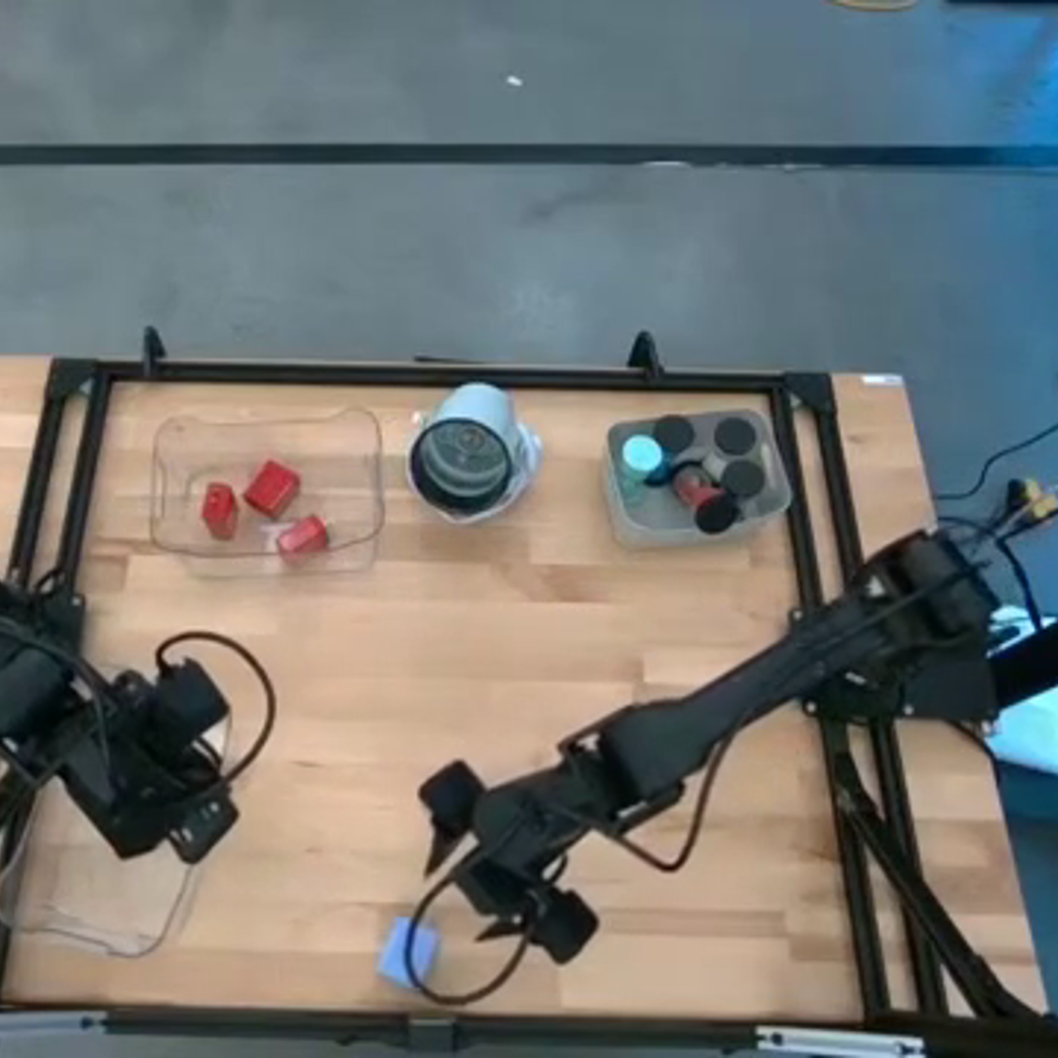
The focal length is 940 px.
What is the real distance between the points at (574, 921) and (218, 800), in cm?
31.7
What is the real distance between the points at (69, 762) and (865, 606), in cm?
56.2
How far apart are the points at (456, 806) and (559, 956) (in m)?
0.146
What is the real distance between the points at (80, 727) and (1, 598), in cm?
31.8
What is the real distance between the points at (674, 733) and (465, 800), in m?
0.207
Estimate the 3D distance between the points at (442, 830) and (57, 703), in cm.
35.7
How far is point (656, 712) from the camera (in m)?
0.714
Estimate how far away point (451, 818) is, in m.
0.812
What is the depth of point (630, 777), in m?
0.716
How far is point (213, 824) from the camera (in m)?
0.711
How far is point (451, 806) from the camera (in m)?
0.813
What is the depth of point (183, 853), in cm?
71.0
